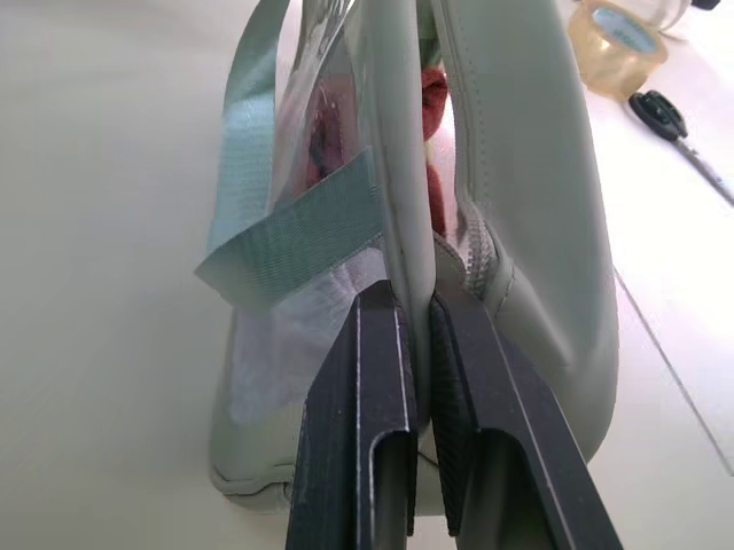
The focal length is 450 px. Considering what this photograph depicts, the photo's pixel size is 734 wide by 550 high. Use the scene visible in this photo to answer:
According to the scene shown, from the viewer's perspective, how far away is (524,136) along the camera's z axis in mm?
113

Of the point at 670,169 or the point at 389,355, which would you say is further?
the point at 670,169

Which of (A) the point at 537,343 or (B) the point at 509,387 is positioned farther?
(A) the point at 537,343

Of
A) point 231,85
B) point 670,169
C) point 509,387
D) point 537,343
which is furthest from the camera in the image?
point 670,169

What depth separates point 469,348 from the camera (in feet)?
0.220

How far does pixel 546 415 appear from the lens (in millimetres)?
60

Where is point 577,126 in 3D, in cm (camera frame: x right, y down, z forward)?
(5.5, -3.8, 11.5)

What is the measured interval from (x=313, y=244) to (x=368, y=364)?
55 mm

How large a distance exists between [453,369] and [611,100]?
1.644 feet

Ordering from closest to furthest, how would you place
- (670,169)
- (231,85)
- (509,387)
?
1. (509,387)
2. (231,85)
3. (670,169)

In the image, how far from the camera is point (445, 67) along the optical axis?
0.396 feet

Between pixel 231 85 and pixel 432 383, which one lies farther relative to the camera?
pixel 231 85

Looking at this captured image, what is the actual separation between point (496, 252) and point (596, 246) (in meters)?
0.028

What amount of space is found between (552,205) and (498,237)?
17 mm

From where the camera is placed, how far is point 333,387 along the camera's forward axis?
0.210 feet

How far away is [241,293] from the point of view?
0.135 metres

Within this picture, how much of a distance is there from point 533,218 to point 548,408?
58 millimetres

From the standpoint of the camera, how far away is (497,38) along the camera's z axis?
0.120m

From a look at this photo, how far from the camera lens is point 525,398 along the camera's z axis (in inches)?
2.43

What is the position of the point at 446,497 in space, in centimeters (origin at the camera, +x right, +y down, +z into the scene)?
(1.3, 3.5, 6.9)

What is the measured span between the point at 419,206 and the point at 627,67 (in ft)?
1.567

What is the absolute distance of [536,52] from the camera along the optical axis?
119mm

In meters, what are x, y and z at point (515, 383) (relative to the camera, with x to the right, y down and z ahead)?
(0.022, 0.015, 0.063)
